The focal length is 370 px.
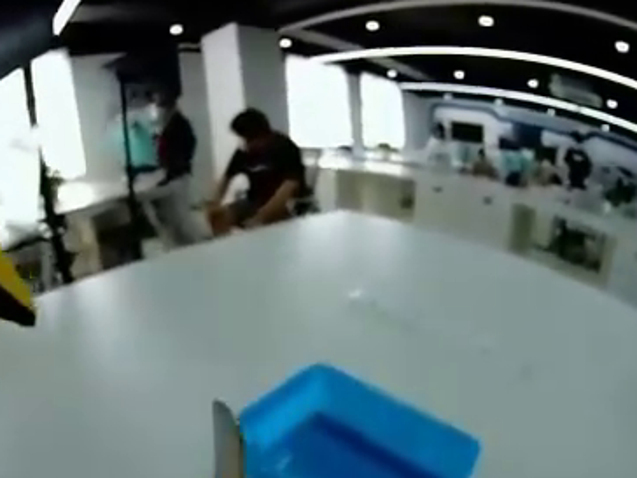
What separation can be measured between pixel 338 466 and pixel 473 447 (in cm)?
11.4

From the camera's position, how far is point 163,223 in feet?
7.39

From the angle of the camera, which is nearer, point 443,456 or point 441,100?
point 443,456

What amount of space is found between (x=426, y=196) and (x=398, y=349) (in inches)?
92.60

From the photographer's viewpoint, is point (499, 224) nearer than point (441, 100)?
Yes

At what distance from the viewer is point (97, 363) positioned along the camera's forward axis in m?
0.38

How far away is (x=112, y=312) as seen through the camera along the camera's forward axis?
0.52m

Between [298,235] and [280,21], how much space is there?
375.1cm

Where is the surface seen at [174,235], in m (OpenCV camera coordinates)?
(-0.924, -0.045, 2.289)

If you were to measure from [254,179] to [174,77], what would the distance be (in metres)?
0.77

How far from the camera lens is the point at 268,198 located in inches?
86.27

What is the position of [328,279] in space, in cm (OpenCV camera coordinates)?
(1.7, 7.2, 66.7)

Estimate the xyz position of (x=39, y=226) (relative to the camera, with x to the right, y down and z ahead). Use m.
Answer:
(-0.593, -0.063, 0.647)

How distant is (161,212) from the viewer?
2.23 meters

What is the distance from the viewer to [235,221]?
2143 millimetres

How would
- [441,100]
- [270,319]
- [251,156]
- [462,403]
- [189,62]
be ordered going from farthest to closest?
[441,100] → [189,62] → [251,156] → [270,319] → [462,403]

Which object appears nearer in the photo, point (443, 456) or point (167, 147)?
point (443, 456)

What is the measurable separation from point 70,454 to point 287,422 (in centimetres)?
20.8

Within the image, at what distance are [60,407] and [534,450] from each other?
0.51 metres

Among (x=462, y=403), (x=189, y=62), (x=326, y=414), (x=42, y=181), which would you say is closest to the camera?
(x=326, y=414)

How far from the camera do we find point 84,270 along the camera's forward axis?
2.32 meters

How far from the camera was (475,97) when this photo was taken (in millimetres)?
5345

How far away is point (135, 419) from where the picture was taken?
296 mm
